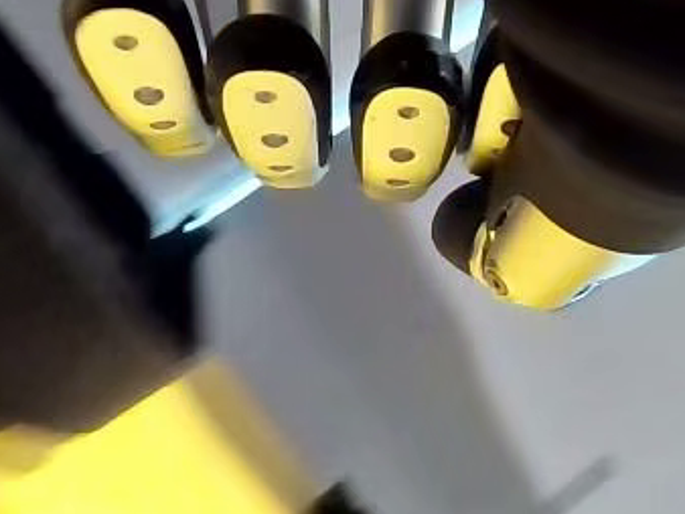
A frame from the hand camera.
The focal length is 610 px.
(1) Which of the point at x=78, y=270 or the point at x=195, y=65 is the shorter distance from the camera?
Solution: The point at x=195, y=65
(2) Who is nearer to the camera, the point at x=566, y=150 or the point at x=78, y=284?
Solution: The point at x=566, y=150
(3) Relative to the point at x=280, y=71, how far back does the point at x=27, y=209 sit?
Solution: ~7 cm
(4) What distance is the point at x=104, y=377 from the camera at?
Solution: ~21 cm
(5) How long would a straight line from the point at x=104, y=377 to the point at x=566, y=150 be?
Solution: ~17 cm
